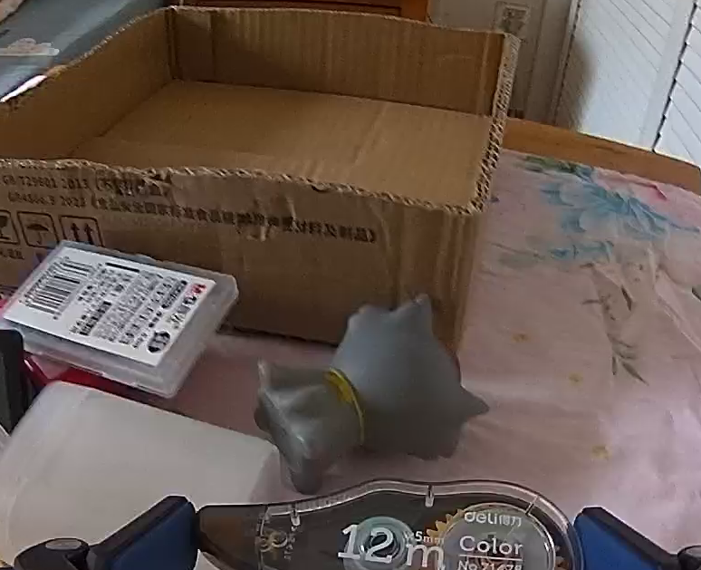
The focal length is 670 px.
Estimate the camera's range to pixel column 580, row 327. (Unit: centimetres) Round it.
The camera is 30 centimetres from pixel column 580, row 327.

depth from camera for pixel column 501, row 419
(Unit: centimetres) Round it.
Maybe 26 centimetres.

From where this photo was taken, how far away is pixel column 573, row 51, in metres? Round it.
The camera is 1.39 metres from pixel column 573, row 51.

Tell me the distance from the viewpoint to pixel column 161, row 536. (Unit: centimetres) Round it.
11 centimetres from the camera.

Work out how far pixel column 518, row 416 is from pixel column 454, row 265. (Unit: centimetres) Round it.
roughly 7 centimetres

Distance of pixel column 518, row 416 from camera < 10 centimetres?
no

